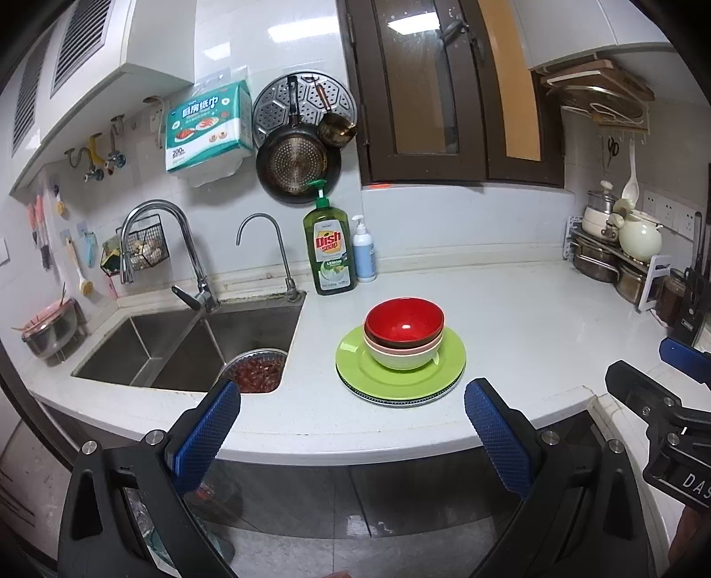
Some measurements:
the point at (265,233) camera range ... 75 centimeters
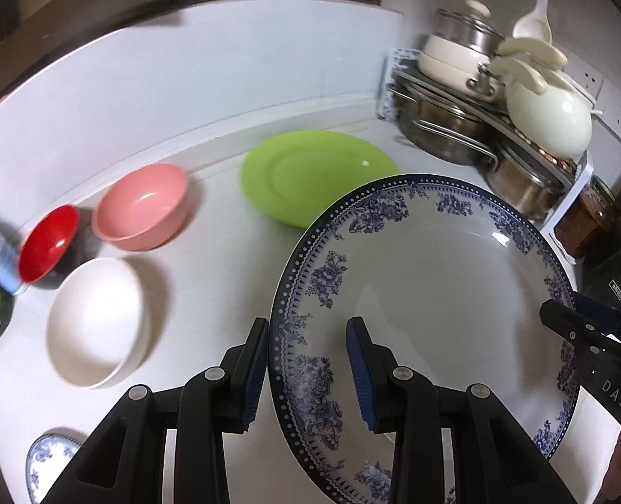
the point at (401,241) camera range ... 15 centimeters
